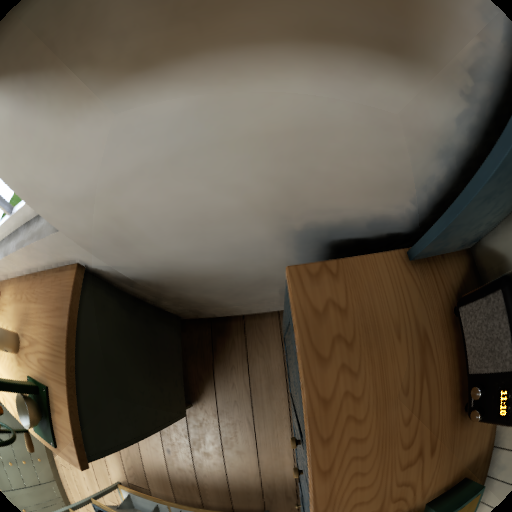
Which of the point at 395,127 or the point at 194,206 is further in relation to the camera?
the point at 194,206

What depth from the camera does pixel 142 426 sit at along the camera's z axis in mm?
530

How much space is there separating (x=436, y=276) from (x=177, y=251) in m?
0.56

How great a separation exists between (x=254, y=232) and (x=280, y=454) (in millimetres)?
1256

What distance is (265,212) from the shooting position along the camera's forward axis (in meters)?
0.36

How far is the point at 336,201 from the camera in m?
0.35

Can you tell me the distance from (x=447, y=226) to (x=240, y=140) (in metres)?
0.32

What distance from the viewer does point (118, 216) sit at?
1.045 ft

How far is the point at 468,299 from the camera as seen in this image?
224 millimetres

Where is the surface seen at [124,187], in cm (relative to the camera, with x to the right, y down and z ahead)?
(-20.0, -10.4, 26.3)

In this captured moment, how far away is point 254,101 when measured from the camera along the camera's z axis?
0.595 ft

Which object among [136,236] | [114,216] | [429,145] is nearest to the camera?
[429,145]

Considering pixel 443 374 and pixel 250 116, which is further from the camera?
pixel 443 374

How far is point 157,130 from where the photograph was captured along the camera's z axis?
195 mm

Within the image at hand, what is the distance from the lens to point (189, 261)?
1.672 ft

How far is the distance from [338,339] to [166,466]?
1.53 m

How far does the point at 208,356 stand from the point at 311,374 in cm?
101.3

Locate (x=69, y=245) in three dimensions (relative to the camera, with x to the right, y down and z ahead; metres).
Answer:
(-0.455, -0.026, 0.368)

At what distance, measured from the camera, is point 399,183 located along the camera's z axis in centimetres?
30.4

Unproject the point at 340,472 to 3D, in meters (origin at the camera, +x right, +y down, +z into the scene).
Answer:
(0.136, 0.348, 0.186)

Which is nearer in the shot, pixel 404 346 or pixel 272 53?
pixel 272 53

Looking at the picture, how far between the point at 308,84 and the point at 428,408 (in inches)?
20.11

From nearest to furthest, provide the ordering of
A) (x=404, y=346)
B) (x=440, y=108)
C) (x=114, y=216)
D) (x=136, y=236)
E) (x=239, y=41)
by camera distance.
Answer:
(x=239, y=41) < (x=440, y=108) < (x=404, y=346) < (x=114, y=216) < (x=136, y=236)
